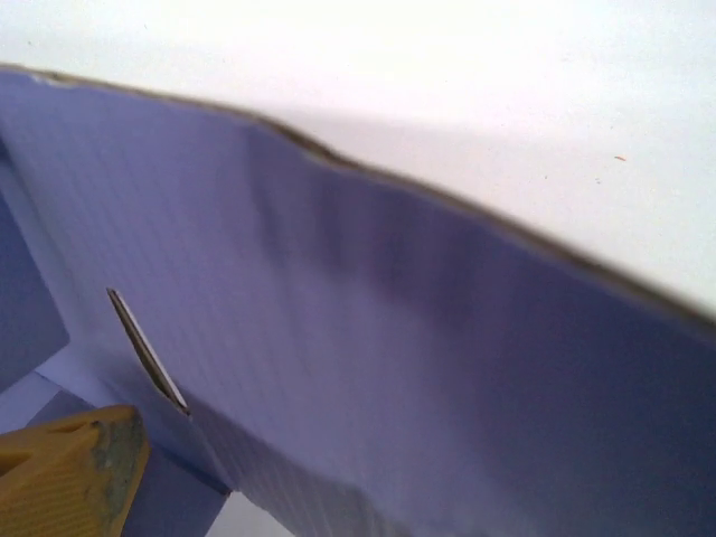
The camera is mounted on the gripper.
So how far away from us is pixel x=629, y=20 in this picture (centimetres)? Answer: It's 29.3 cm away.
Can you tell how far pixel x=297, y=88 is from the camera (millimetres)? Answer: It's about 277 mm away.
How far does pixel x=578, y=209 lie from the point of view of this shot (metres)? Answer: 0.234 m, roughly.
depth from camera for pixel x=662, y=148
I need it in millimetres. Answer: About 248 mm.
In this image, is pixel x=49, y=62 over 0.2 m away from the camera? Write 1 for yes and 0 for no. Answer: 1
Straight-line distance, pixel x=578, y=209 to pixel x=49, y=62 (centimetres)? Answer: Around 35.3 cm.
